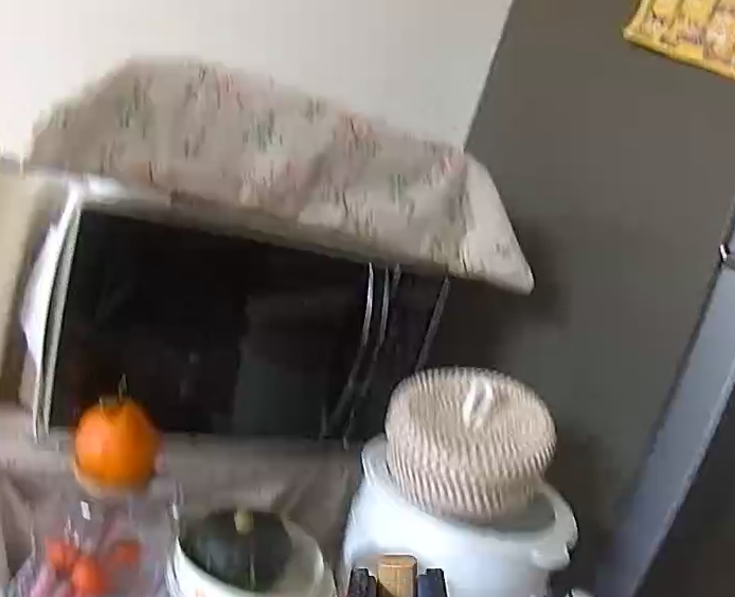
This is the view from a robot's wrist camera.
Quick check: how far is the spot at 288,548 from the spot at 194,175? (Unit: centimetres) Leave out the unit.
37.9
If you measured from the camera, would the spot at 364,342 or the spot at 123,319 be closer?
spot at 123,319
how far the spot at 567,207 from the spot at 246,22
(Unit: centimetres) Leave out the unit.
55.0
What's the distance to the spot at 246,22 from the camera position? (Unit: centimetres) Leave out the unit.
92.4
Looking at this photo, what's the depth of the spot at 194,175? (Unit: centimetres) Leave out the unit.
60.9
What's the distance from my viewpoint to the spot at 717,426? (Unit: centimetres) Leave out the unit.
66.2
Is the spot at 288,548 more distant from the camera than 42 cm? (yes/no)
Yes
